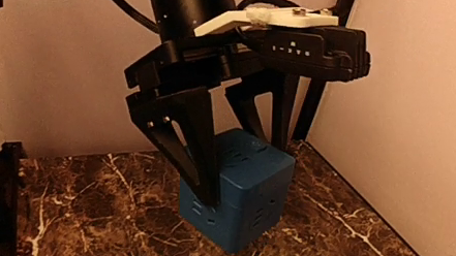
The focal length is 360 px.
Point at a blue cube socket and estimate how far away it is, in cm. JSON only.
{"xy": [256, 170], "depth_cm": 22.2}
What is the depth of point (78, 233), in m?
0.500
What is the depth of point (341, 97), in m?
0.883
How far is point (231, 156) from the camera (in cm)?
23.0
